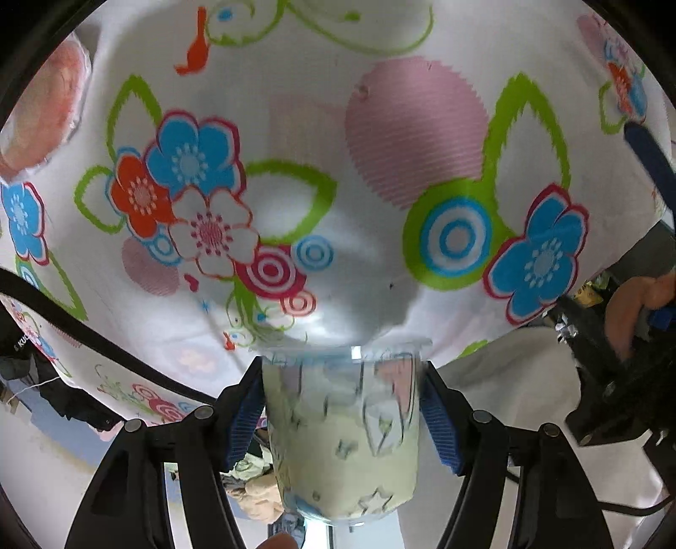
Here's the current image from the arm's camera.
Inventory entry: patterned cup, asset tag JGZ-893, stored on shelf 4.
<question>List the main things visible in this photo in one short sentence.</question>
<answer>A patterned cup held between black gripper fingers, a floral tablecloth, a round pinkish object, black cables and part of a person's hand are visible.</answer>
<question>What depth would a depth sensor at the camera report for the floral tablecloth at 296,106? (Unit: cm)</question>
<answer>6.9 cm</answer>
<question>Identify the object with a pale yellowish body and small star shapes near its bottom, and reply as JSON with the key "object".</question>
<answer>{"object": "cup"}</answer>
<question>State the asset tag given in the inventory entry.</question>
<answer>JGZ-893</answer>
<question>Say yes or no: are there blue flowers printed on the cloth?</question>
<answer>Yes, there are blue flowers.</answer>
